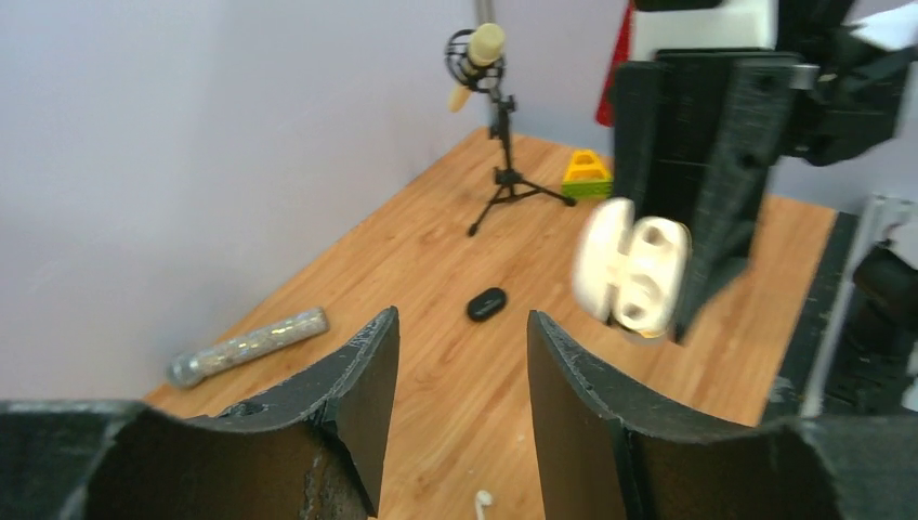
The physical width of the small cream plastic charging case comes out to 4 centimetres.
